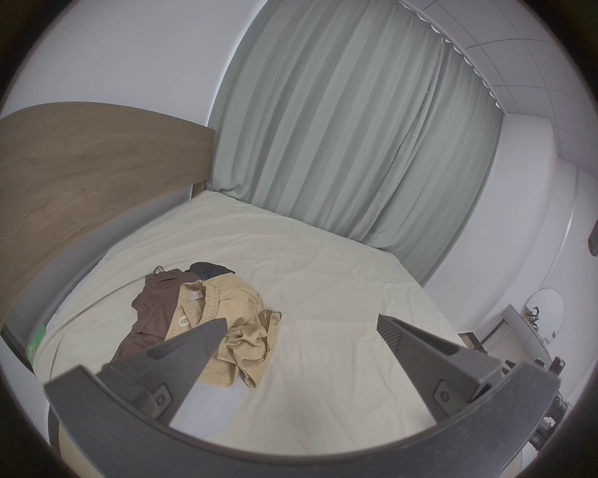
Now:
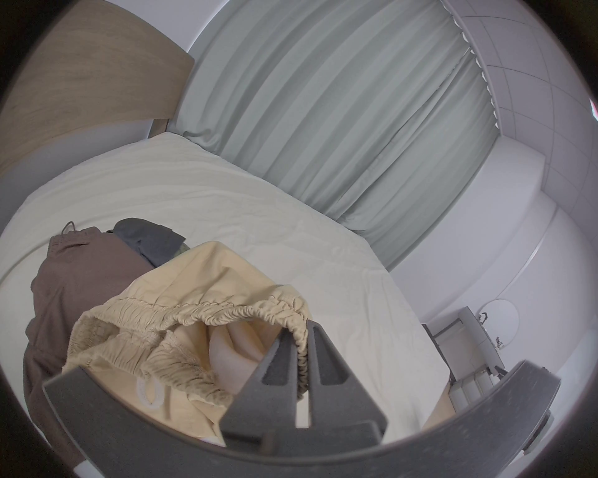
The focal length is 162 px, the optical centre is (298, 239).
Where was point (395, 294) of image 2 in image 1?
[423, 303]
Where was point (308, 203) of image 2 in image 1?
[332, 231]
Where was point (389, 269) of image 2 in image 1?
[423, 280]
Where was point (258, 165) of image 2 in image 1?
[283, 206]
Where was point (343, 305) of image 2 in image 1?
[358, 314]
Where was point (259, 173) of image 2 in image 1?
[285, 212]
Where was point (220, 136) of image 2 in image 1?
[249, 188]
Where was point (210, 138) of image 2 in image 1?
[241, 190]
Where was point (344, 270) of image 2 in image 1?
[364, 286]
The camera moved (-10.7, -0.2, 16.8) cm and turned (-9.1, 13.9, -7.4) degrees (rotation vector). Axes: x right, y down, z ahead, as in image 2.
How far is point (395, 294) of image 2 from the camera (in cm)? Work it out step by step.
In image 1: (423, 303)
Lens distortion: too large to triangulate
Estimated depth ≈ 100.5 cm
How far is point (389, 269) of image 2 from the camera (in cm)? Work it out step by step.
In image 1: (423, 280)
Lens distortion: too large to triangulate
Estimated depth ≈ 205.4 cm
